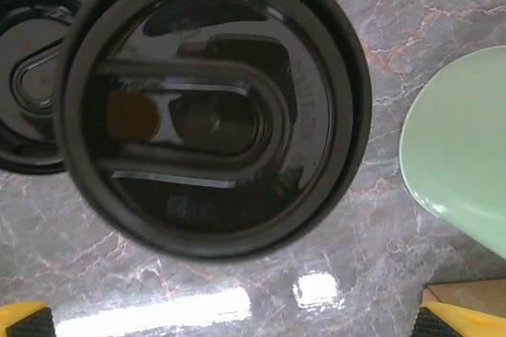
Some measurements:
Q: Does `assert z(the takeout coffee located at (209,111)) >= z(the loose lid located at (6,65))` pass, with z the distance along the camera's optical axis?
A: no
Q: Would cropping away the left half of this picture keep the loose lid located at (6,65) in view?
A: no
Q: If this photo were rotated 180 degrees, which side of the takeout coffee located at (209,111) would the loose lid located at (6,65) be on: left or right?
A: right
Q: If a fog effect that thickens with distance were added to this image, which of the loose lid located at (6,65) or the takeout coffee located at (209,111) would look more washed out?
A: the loose lid
